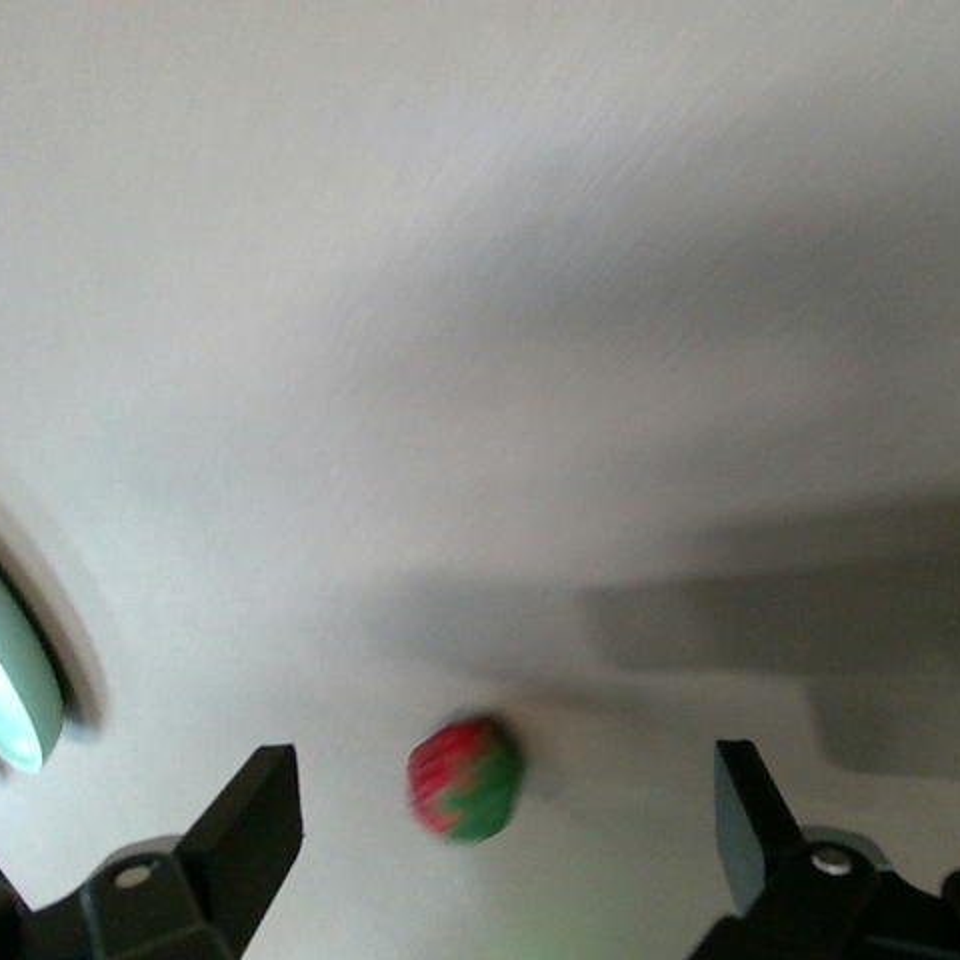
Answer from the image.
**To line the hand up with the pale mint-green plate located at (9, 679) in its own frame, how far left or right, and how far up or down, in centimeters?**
left 26.7 centimetres, down 6.6 centimetres

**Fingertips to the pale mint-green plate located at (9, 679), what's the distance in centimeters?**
around 35.4 centimetres

